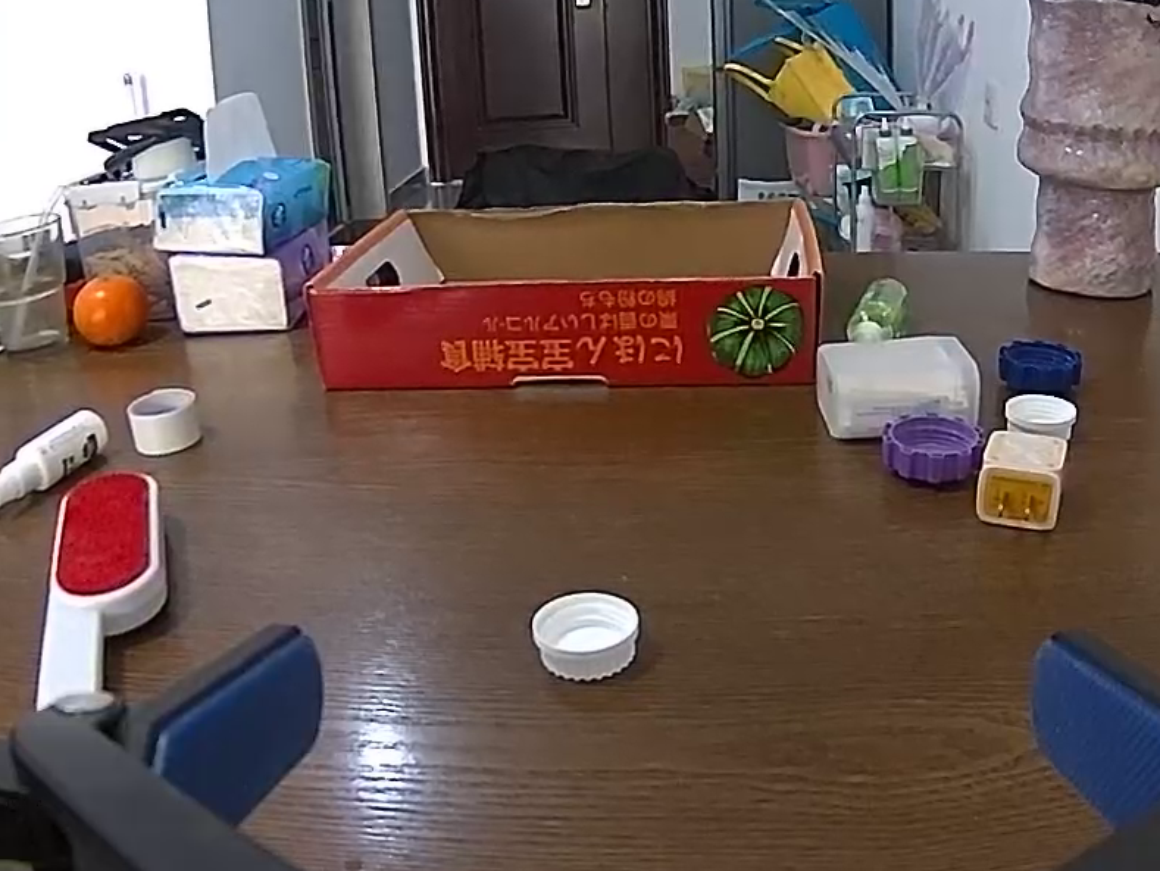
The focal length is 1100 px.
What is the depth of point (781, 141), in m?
3.241
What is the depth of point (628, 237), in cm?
86.1
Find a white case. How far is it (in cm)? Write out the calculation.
Location: (896, 386)
Edges: (817, 395), (981, 378)
Span in pixels = sqrt((981 - 817)^2 + (395 - 378)^2) = 165 px
Real span: about 9.0 cm
Distance = focal length * real span / span in pixels = 1100 * 9.0 / 165 = 60.0 cm
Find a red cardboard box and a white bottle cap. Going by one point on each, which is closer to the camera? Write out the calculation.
Red cardboard box: pixel (565, 315), depth: about 65.6 cm
White bottle cap: pixel (587, 631), depth: about 40.7 cm
Compare the depths: 40.7 < 65.6
Closer to the camera: white bottle cap
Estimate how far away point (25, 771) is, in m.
0.072
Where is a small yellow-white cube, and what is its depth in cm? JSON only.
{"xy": [1021, 481], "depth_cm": 48.6}
